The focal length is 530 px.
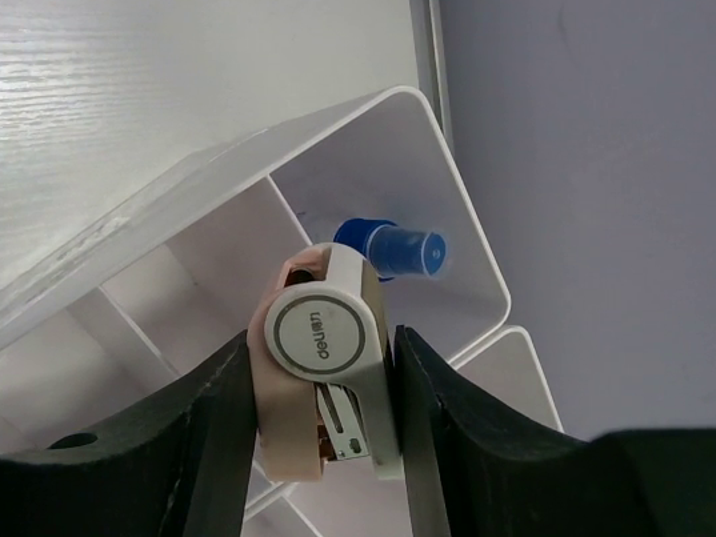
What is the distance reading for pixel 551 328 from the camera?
40.5 cm

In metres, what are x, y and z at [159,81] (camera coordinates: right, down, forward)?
(-0.091, -0.085, 0.237)

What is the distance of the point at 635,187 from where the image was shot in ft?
1.113

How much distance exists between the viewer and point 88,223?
0.219m

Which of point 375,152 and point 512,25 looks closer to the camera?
point 375,152

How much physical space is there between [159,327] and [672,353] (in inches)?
12.54

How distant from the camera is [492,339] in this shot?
19.6 cm

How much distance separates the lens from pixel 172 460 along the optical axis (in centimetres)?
7.5

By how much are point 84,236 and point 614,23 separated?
12.72 inches

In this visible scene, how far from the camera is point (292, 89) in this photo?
0.950 ft

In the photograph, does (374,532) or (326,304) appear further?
(374,532)

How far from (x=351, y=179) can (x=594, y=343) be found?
273 mm

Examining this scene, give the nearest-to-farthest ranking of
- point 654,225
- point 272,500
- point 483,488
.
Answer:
point 483,488, point 272,500, point 654,225

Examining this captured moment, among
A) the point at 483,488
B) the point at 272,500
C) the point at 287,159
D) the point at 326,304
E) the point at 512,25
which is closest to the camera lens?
the point at 483,488

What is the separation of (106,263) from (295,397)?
0.222ft

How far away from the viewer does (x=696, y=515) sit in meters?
0.031

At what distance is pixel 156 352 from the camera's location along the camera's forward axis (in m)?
0.149

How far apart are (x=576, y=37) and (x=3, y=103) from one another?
0.325 meters

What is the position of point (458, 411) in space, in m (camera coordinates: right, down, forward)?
(0.016, 0.024, 0.087)

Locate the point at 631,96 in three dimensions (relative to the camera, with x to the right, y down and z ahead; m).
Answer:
(0.169, -0.107, 0.328)

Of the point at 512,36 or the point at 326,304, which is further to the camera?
the point at 512,36

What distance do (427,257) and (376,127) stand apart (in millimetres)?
45

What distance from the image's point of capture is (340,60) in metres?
0.312
